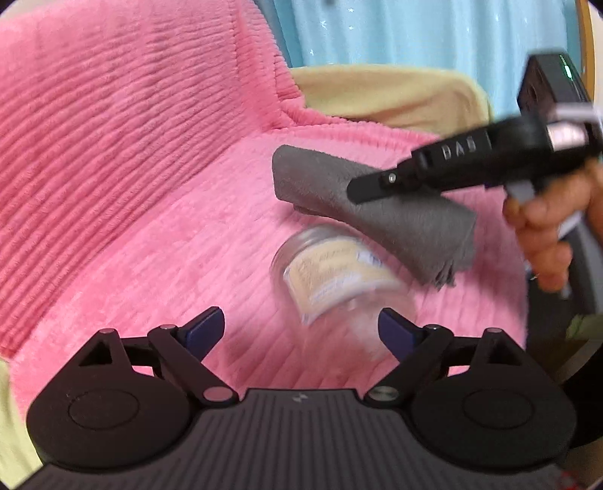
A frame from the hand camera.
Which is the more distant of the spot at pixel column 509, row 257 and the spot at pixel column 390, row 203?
spot at pixel column 509, row 257
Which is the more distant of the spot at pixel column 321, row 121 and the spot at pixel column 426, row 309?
spot at pixel column 321, row 121
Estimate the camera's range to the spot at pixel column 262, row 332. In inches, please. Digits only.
9.9
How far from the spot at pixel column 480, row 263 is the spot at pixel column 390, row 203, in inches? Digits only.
5.8
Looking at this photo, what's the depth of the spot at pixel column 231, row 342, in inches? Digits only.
9.6
